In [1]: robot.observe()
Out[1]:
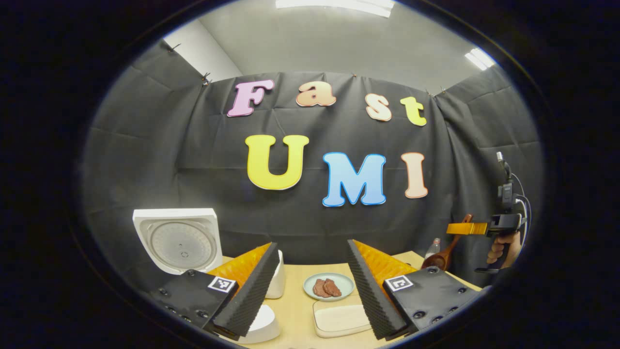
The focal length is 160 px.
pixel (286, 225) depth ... 79.5 cm.
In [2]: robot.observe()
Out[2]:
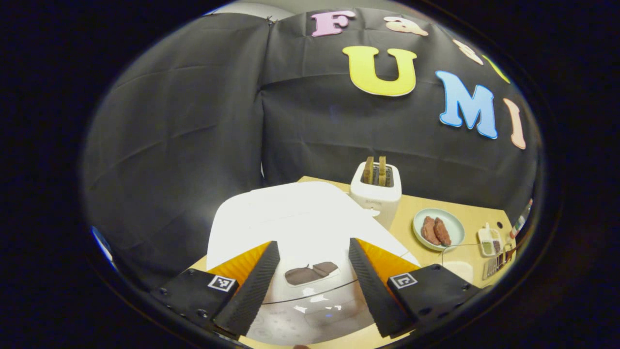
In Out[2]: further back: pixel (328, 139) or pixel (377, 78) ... Pixel (328, 139).
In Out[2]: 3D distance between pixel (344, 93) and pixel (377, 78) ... 18.6 cm.
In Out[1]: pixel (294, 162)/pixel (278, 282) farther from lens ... Pixel (294, 162).
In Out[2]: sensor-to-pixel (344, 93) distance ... 61.7 cm.
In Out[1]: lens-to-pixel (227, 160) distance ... 81.4 cm.
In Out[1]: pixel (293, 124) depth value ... 85.2 cm.
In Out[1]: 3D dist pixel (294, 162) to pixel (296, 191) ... 17.3 cm.
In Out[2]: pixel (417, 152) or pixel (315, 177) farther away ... Pixel (315, 177).
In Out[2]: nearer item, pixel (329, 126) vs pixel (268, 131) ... Pixel (329, 126).
